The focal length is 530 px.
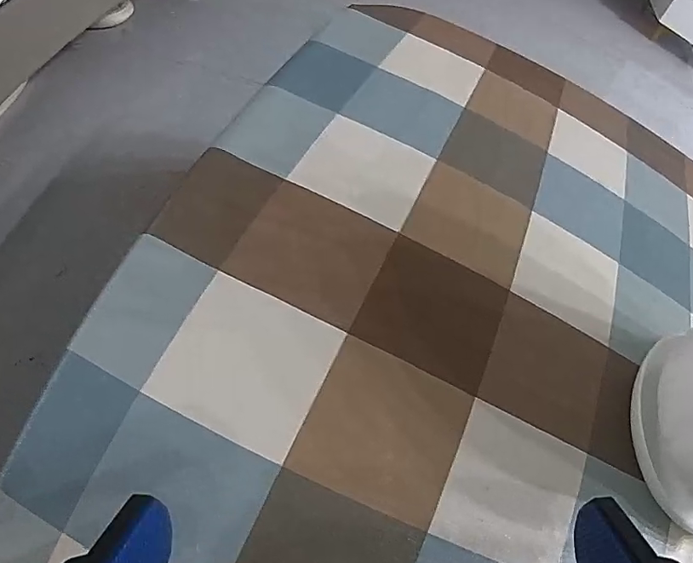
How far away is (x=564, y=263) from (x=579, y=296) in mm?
21

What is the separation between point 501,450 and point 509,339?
5.5 centimetres

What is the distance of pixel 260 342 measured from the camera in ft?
0.696

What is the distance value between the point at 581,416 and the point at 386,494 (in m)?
0.106

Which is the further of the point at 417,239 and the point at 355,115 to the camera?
the point at 355,115

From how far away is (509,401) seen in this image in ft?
0.727

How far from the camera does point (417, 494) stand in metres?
0.192

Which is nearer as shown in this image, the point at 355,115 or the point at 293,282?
the point at 293,282

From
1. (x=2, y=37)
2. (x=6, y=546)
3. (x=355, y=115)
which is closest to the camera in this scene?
(x=6, y=546)

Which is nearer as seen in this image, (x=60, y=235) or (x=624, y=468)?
(x=624, y=468)

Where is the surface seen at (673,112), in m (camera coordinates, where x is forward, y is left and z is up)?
(1.182, -0.873, 0.498)

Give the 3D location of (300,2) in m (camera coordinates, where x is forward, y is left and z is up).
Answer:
(0.991, 0.099, 0.589)

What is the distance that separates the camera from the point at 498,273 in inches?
10.18

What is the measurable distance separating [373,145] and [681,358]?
19.4 centimetres

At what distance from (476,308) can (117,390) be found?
164 mm

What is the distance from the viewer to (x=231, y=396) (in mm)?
198

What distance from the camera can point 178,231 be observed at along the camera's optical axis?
232mm

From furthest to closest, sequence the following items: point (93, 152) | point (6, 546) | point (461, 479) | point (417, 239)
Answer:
point (93, 152), point (417, 239), point (461, 479), point (6, 546)

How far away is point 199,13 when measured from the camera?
2.977ft

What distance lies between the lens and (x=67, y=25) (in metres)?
0.607

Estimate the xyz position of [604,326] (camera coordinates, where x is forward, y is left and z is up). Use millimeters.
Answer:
(258, -138, -21)

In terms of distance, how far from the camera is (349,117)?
296 millimetres

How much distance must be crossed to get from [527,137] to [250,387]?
24.5cm
